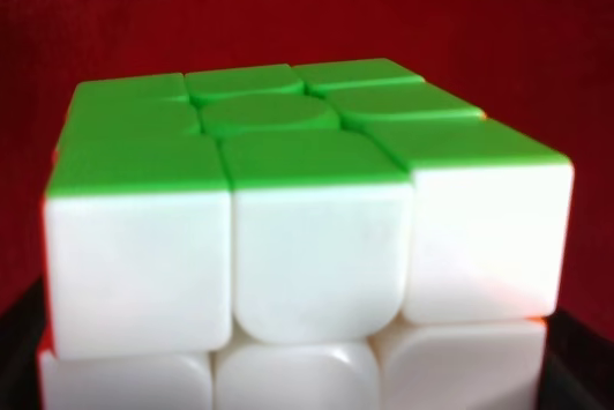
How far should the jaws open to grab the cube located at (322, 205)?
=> 0.7 inches.
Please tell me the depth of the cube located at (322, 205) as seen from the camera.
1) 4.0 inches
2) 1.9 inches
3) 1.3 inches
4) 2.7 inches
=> 4
